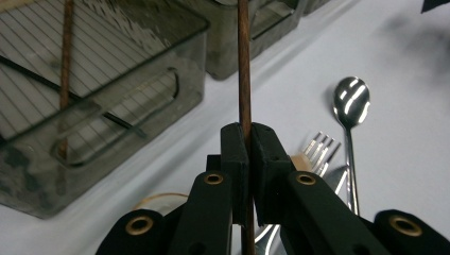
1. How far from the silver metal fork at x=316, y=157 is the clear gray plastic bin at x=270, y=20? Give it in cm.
14.6 cm
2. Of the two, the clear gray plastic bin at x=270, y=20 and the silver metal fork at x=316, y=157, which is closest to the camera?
the silver metal fork
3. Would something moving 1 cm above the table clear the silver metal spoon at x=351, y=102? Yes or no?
no
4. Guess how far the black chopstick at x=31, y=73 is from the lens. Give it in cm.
20.7 cm
